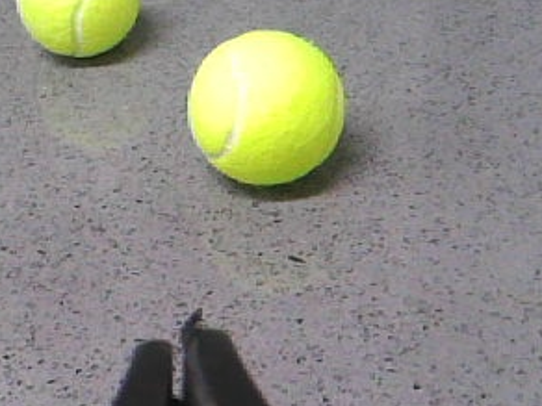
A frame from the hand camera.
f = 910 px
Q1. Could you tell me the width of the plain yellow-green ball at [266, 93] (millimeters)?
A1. approx. 65 millimeters

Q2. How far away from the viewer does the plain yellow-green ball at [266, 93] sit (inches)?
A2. approx. 14.4 inches

